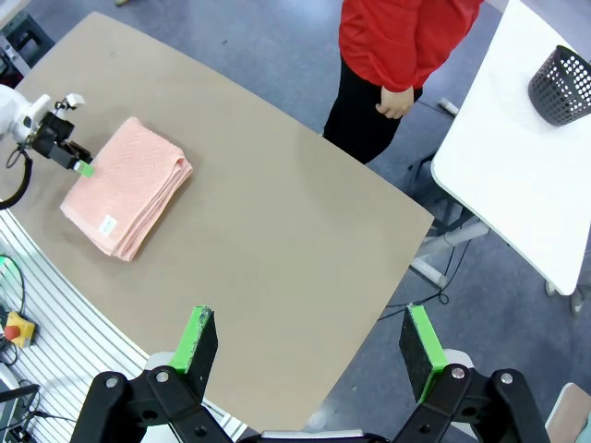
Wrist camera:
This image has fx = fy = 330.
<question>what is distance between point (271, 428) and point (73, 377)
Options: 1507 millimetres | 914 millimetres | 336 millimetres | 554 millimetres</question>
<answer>554 millimetres</answer>
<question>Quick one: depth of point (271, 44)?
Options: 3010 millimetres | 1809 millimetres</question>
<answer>1809 millimetres</answer>
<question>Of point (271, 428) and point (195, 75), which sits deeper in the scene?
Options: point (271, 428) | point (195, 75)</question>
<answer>point (195, 75)</answer>
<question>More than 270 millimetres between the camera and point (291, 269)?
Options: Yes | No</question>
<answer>Yes</answer>
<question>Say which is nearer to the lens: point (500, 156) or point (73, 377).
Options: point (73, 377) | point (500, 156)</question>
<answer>point (73, 377)</answer>
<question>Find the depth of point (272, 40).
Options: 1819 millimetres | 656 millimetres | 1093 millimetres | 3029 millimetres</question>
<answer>1819 millimetres</answer>
